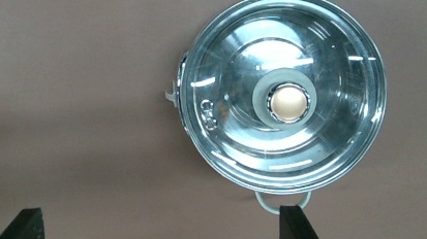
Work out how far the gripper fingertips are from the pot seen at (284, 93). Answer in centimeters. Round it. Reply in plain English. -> The separation between the fingertips and the pot seen at (284, 93) measures 28 cm.
